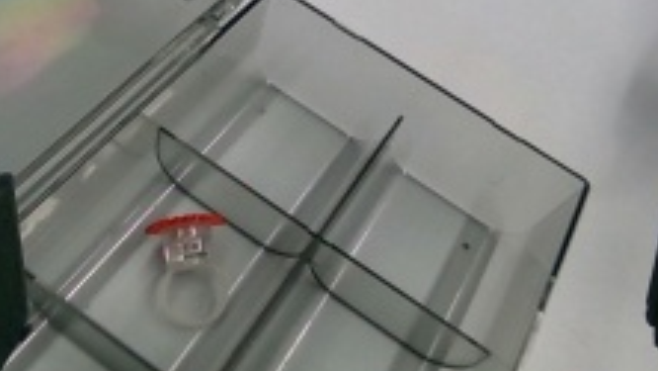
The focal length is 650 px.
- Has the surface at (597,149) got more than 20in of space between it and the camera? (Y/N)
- N
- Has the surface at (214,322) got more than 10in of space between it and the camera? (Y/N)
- N
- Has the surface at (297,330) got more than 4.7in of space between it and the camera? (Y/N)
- Y
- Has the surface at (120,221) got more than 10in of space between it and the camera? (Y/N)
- N
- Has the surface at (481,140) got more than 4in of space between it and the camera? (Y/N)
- Y
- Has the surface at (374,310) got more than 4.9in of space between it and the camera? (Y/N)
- Y
